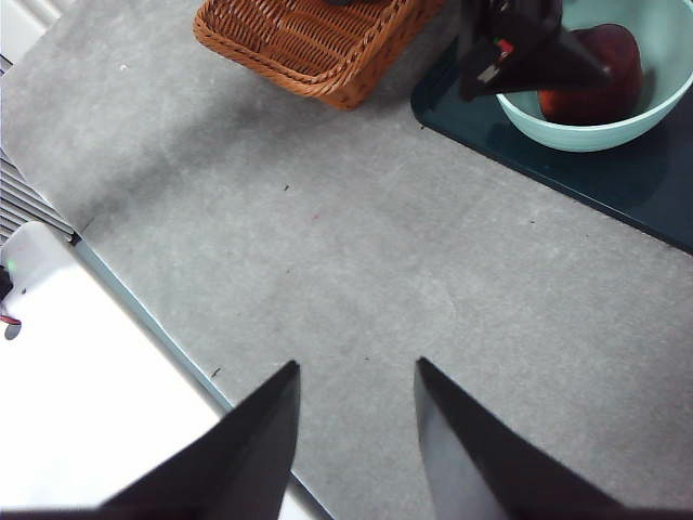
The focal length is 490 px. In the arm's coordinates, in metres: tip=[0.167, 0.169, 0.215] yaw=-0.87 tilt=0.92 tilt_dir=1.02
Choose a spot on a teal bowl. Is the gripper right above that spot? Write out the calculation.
Teal bowl: at (661, 24)
Where the gripper would land: (477, 457)
Gap right in the picture ~ 0.146 m
Gap up in the picture ~ 0.241 m
Picture right, in the arm's axes = (cos(yaw), sin(yaw)) = (cos(-0.87), sin(-0.87)) = (0.645, -0.764)
Picture up, in the arm's axes = (-sin(yaw), cos(yaw)) = (0.764, 0.645)
Move = gap right * picture right + gap up * picture up = 0.146 * (0.645, -0.764) + 0.241 * (0.764, 0.645) = (0.278, 0.044) m
Goal = tip + move = (0.167, 0.169) + (0.278, 0.044) = (0.445, 0.213) m
Distance to move = sqrt(0.278**2 + 0.044**2) = 0.281 m
Lined up (within 0.02 m)? 0.281 >= 0.02, so no
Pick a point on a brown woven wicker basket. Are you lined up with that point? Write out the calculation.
Brown woven wicker basket: at (328, 53)
Where the gripper would land: (477, 457)
Gap right in the picture ~ -0.091 m
Gap up in the picture ~ 0.334 m
Picture right, in the arm's axes = (cos(yaw), sin(yaw)) = (cos(-0.87), sin(-0.87)) = (0.645, -0.764)
Picture up, in the arm's axes = (-sin(yaw), cos(yaw)) = (0.764, 0.645)
Move = gap right * picture right + gap up * picture up = -0.091 * (0.645, -0.764) + 0.334 * (0.764, 0.645) = (0.196, 0.285) m
Goal = tip + move = (0.167, 0.169) + (0.196, 0.285) = (0.363, 0.454) m
Distance to move = sqrt(0.196**2 + 0.285**2) = 0.346 m
Lined up (within 0.02 m)? 0.346 >= 0.02, so no
